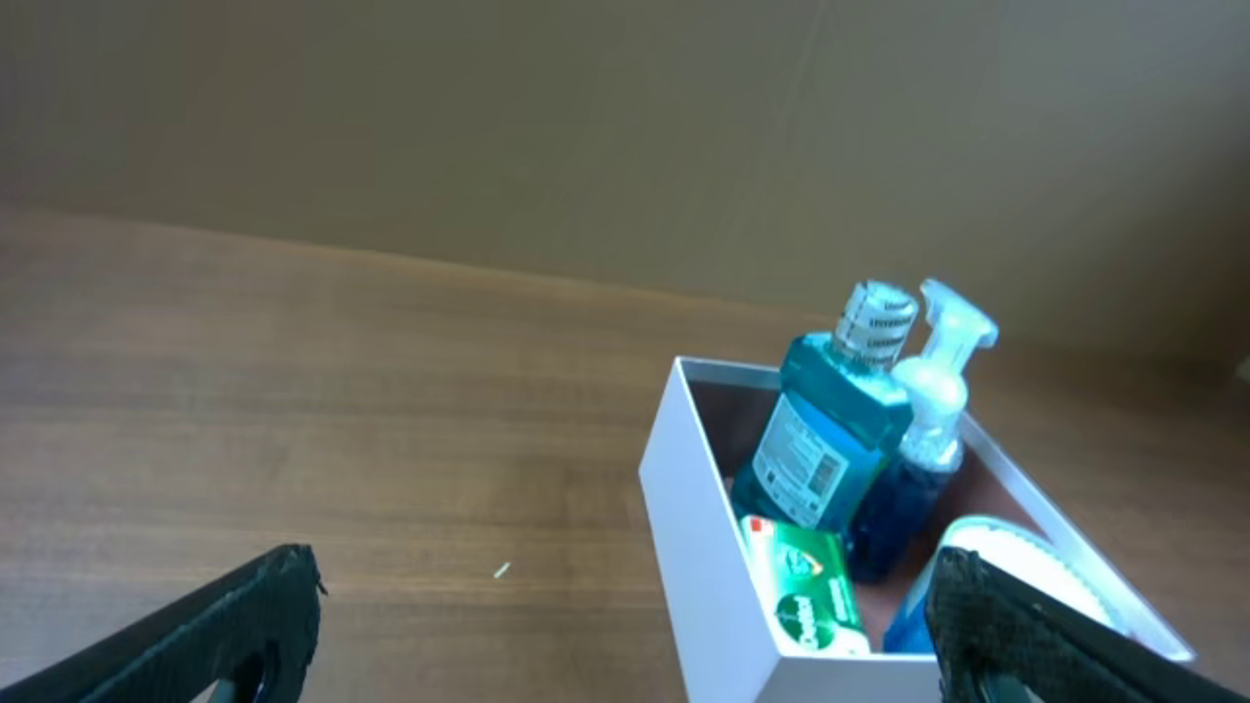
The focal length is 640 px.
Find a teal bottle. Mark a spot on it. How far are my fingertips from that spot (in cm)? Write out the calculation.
Where the fingertips would meet: pixel (618, 577), depth: about 9.5 cm
Teal bottle: pixel (840, 420), depth: about 32.2 cm
Ahead = object depth - fingertip depth = 32.2 - 9.5 = 22.7 cm
Right of the fingertips: about 11.1 cm
Down from the fingertips: about 0.0 cm
Straight-line distance = sqrt(ahead^2 + right^2 + down^2) = sqrt(22.7^2 + 11.1^2 + 0.0^2) = 25.3 cm
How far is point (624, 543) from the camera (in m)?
0.368
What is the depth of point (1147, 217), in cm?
71.7
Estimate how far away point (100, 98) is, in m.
0.498
